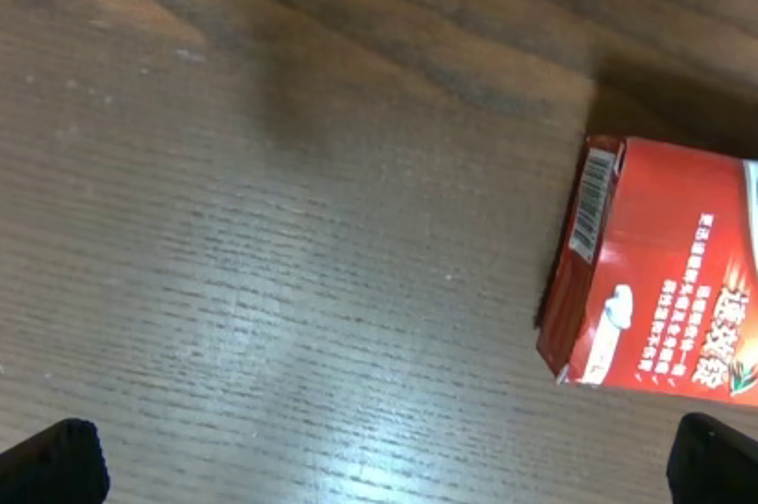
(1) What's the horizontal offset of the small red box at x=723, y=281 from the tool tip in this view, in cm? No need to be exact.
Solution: 10 centimetres to the right, more or less.
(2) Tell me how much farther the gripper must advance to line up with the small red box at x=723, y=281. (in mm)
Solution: It's 68 millimetres.
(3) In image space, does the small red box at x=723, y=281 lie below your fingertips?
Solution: No.
